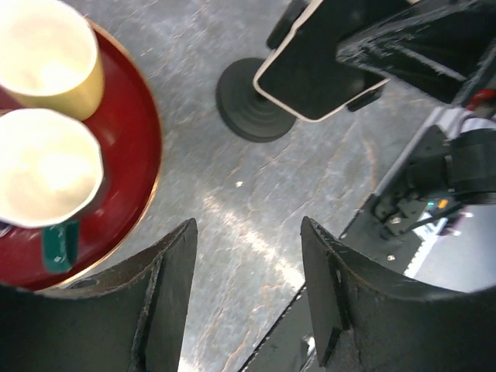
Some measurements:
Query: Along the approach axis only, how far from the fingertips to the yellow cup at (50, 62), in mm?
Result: 142
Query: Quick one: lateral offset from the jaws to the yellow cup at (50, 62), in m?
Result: 0.154 to the left
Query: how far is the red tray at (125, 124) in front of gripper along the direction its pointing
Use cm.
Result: 19.1
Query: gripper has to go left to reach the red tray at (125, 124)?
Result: yes
